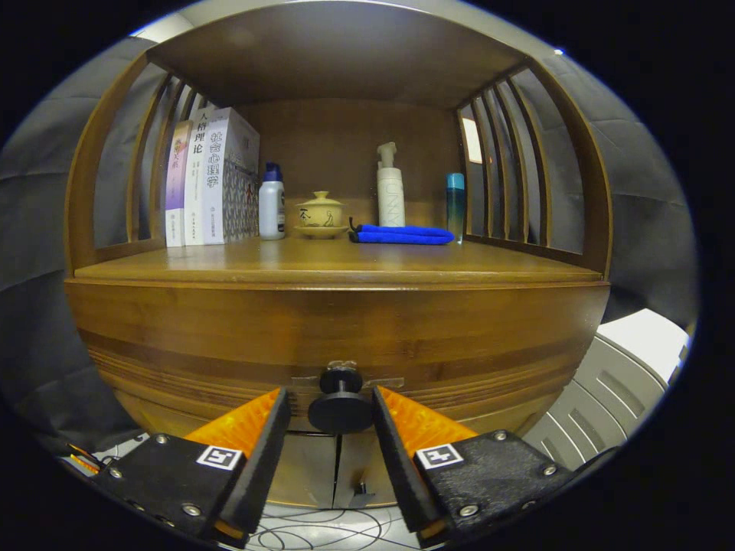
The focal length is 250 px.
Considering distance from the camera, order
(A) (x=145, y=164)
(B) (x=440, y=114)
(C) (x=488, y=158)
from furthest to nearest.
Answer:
(B) (x=440, y=114) > (C) (x=488, y=158) > (A) (x=145, y=164)

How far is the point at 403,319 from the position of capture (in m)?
0.150

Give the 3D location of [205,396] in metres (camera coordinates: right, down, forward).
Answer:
(-0.122, 0.108, 0.143)

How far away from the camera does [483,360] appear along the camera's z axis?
0.547 feet

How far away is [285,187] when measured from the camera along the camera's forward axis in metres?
0.446

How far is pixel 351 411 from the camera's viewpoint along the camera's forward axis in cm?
11.6

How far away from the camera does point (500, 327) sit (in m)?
0.163

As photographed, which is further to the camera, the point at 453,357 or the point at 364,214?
the point at 364,214

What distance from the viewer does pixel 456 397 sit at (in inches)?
6.70

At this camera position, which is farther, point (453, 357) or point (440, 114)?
point (440, 114)

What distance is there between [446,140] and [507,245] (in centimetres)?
30.7

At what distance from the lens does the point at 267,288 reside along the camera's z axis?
13.6 centimetres

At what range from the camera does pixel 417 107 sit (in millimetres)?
434

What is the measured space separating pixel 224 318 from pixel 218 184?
0.823ft

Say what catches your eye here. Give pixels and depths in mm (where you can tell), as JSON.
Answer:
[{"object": "wooden cabinet", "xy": [92, 229]}, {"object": "countertop", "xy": [329, 260]}, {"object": "teal bottle", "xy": [455, 205], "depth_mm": 412}, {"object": "drawer", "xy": [337, 337], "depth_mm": 146}, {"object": "folded blue cloth", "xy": [402, 234], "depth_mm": 332}, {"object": "pump bottle", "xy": [390, 187], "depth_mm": 393}]

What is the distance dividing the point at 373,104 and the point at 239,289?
21.01 inches

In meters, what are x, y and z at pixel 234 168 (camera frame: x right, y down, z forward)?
(-0.194, -0.192, 0.310)

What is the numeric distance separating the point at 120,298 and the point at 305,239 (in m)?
0.276
